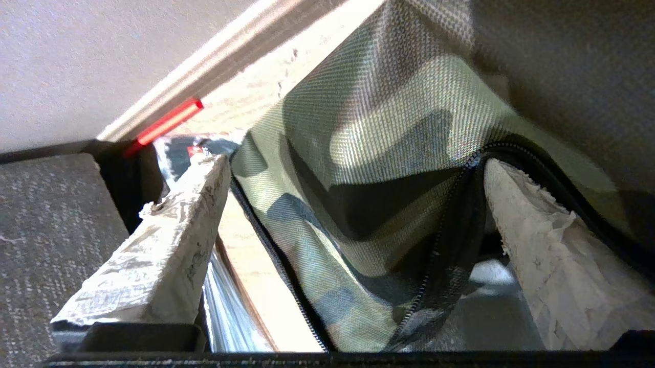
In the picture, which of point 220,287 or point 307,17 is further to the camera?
point 220,287

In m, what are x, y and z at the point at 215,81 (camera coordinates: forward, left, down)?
(0.418, 0.145, -0.133)

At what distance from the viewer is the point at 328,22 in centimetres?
34.7

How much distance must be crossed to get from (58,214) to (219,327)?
0.306 metres

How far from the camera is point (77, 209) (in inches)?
16.62

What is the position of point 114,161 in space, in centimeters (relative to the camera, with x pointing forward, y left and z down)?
(53.3, 34.9, -4.0)

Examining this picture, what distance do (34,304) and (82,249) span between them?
0.074 m

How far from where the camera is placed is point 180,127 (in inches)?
19.55

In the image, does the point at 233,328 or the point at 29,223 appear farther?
the point at 233,328

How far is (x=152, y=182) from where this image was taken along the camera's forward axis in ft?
1.809

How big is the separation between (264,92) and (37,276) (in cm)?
34.6

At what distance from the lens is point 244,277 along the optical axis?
20.59 inches

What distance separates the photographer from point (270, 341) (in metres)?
0.546

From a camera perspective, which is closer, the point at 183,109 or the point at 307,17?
the point at 307,17

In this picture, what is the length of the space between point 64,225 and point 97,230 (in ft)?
0.122

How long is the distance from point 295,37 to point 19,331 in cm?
45.1

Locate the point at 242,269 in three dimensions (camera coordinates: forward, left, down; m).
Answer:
(0.516, 0.135, 0.131)

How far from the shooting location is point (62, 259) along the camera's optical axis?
40.3cm

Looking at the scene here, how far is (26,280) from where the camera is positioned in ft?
1.232

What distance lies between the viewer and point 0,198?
1.211ft

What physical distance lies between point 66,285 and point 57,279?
1.3 centimetres
